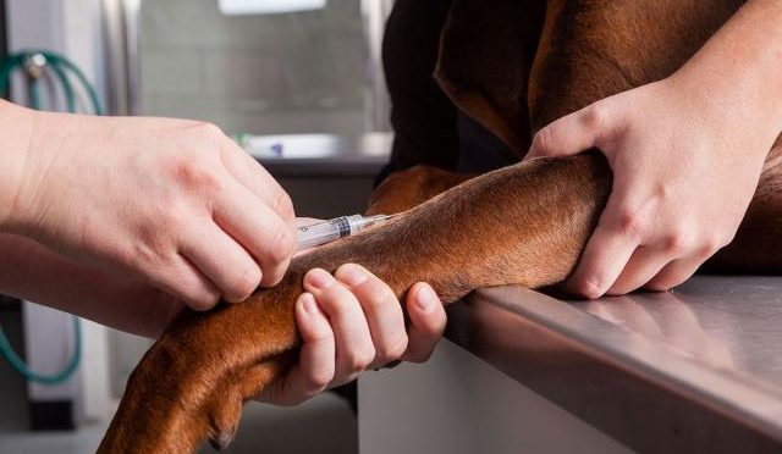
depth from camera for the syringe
55.6 cm.

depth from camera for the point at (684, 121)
49.6 cm.

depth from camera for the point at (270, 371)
50.5 cm.

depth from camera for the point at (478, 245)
52.2 cm.

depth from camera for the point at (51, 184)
47.0 cm.

